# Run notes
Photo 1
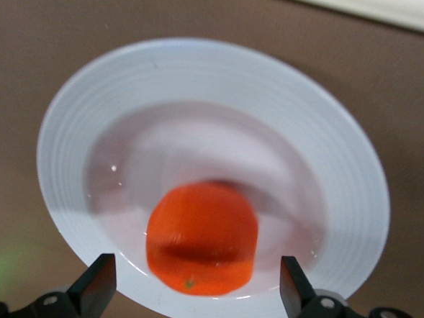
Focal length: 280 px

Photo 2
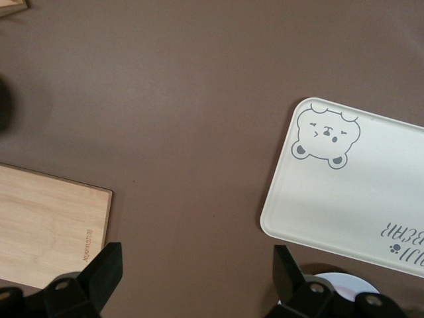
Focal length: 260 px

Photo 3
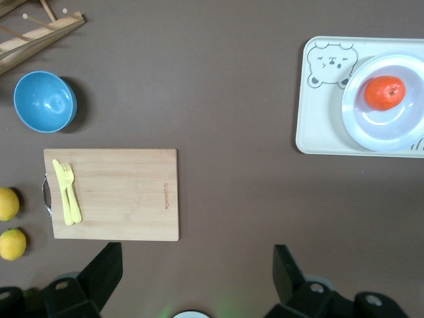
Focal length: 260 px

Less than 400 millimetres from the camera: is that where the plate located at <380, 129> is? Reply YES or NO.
NO
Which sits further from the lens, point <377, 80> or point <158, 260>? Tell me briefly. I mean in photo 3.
Point <158, 260> is farther.
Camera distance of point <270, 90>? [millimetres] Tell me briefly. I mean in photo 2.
It's about 455 millimetres away.
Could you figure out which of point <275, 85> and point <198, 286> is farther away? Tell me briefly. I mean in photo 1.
Farther: point <198, 286>
